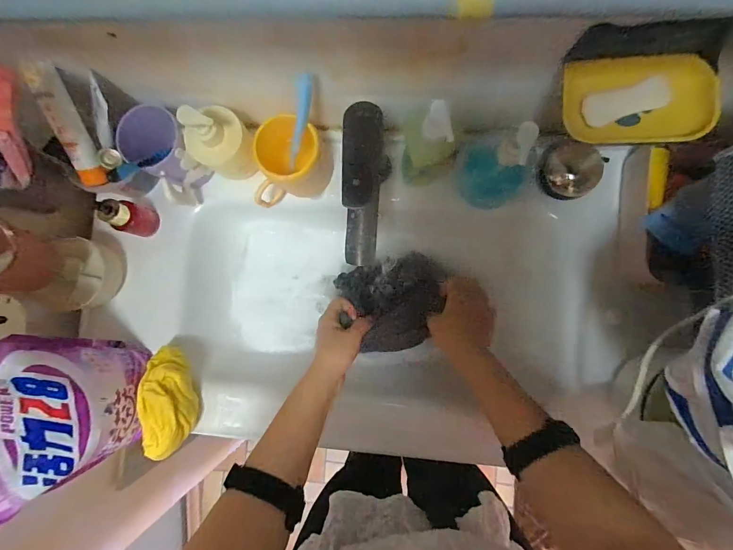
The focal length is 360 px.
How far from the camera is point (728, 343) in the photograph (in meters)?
0.235

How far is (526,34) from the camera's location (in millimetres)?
396

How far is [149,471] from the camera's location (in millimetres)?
766

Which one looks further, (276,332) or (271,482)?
(276,332)

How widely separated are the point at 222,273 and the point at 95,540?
559mm

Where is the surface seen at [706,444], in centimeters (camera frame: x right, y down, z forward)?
(25.9, 12.9, 27.1)

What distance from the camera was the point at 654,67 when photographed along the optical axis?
350 millimetres

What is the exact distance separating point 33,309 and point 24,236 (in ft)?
0.326

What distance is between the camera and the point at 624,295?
0.498m

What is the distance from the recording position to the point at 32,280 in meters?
0.503

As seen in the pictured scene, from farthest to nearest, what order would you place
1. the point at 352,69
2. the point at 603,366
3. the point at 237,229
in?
the point at 237,229
the point at 603,366
the point at 352,69

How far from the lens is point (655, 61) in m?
0.350

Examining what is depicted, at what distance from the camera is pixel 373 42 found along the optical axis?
1.438ft

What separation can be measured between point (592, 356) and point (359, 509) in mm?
377

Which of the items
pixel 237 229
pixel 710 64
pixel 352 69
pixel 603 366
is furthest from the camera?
pixel 237 229

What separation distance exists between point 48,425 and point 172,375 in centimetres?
13.4

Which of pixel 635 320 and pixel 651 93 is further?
pixel 635 320

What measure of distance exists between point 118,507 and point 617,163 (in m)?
1.072

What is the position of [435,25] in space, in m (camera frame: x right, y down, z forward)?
(0.080, -0.289, 0.412)

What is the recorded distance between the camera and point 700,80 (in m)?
0.334

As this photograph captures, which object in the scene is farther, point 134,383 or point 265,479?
point 134,383

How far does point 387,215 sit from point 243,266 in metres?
0.274

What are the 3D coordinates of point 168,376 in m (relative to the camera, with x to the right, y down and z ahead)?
(-0.279, 0.143, 0.500)
